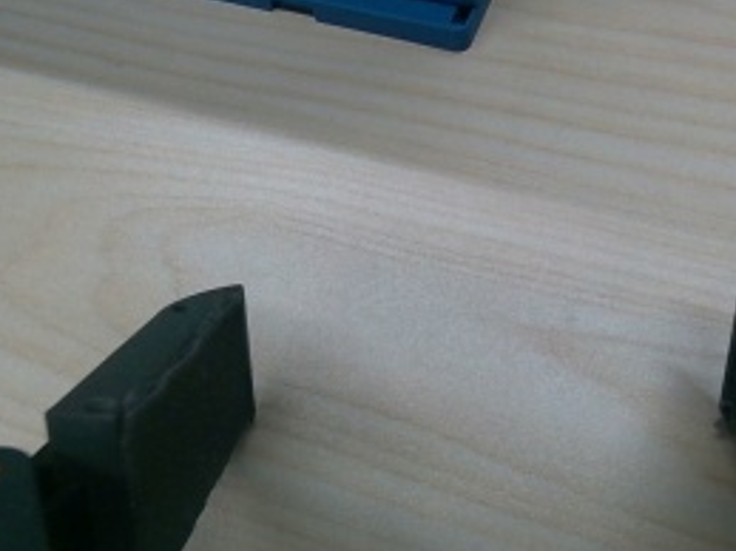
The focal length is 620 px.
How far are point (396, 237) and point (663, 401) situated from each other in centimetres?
5.7

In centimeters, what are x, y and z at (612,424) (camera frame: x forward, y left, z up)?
(9.9, -4.1, -2.5)

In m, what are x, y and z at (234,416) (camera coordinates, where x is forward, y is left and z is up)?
(0.091, 0.019, -0.020)

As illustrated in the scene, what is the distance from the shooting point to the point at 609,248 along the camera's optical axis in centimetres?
11.6

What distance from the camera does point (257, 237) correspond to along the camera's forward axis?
125 millimetres

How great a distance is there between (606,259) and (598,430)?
0.110ft

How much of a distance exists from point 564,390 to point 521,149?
0.054 meters

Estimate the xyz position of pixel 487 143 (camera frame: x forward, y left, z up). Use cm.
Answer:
(13.1, -2.6, 2.8)

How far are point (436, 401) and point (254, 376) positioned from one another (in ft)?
0.105

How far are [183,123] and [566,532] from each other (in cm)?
11.3

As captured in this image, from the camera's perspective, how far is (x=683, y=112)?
0.131 m

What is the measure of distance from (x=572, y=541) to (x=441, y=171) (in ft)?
0.244

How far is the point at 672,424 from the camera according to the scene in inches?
3.86

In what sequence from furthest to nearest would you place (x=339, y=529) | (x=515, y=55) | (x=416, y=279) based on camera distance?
1. (x=515, y=55)
2. (x=416, y=279)
3. (x=339, y=529)

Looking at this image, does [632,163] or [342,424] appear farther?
[632,163]

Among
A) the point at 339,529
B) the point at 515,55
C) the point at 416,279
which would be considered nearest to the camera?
the point at 339,529

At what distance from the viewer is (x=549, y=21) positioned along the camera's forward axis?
14.9 centimetres

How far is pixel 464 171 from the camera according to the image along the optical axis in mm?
128

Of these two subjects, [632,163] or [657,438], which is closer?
[657,438]

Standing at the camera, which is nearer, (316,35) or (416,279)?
(416,279)

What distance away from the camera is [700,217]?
0.385 ft

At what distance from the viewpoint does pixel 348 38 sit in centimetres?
15.1

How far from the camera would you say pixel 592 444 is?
0.098 meters
